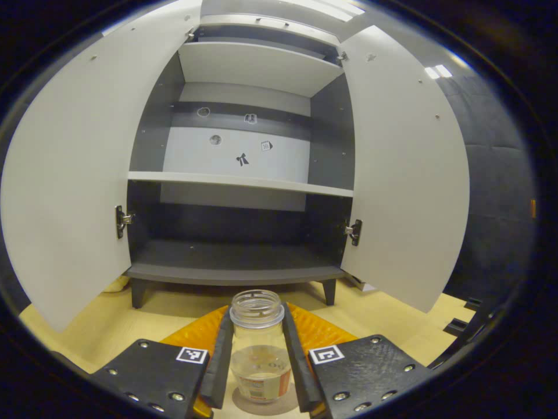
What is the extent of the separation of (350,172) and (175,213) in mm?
538

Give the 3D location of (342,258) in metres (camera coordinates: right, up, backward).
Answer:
(0.161, -0.137, -0.436)

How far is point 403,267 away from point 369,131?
1.076ft

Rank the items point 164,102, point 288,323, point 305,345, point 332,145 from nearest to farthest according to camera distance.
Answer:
point 305,345, point 288,323, point 164,102, point 332,145

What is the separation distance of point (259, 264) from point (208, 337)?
0.365 metres

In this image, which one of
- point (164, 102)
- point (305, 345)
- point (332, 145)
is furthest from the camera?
point (332, 145)

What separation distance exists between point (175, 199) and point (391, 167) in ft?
1.953

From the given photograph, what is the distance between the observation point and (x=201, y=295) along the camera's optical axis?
0.413 metres

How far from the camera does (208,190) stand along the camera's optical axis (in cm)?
56.1

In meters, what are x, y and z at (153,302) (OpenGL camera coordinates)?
(-0.299, -0.260, -0.323)

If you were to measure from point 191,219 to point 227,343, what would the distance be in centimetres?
54.4

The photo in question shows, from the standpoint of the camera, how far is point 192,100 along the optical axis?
506mm

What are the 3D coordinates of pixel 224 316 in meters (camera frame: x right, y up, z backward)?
(-0.039, -0.092, -0.115)

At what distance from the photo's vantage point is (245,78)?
1.693 feet

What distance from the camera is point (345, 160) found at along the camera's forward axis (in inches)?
18.20

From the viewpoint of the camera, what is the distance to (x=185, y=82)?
47.7 cm

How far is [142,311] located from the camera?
276 millimetres

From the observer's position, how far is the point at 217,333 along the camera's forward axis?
9.1 centimetres

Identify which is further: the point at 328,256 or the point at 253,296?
the point at 328,256

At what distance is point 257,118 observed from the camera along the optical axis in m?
0.597

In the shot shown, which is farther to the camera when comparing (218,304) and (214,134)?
(214,134)

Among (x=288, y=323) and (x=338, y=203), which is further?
(x=338, y=203)

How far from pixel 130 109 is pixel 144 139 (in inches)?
5.33
